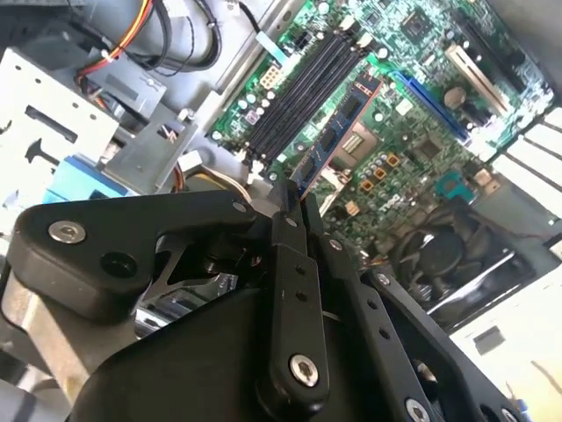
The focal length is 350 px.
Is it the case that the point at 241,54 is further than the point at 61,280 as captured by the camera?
Yes

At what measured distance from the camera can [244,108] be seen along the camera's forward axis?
32.3 centimetres

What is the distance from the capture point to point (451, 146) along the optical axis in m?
0.35

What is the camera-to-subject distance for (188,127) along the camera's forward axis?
32.5 centimetres

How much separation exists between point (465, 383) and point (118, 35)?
352 mm

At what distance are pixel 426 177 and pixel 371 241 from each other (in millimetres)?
97

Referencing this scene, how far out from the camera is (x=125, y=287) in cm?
6.5

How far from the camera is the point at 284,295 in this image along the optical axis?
78 mm

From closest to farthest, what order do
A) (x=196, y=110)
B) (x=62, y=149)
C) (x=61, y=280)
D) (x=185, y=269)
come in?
(x=61, y=280), (x=185, y=269), (x=62, y=149), (x=196, y=110)

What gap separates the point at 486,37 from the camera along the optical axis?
0.30m

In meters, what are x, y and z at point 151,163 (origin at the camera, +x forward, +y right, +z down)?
(0.249, -0.093, -0.034)

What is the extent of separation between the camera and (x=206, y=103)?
1.090 ft

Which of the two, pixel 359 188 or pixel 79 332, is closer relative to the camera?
pixel 79 332

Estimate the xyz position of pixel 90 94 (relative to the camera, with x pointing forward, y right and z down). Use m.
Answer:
(0.280, -0.155, -0.094)

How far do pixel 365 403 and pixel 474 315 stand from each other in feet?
0.80

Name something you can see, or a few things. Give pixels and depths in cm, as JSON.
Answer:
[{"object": "ram", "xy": [338, 133], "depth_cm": 14.1}]

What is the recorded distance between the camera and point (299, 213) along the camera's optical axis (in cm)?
13.4

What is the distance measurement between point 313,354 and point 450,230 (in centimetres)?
28.4
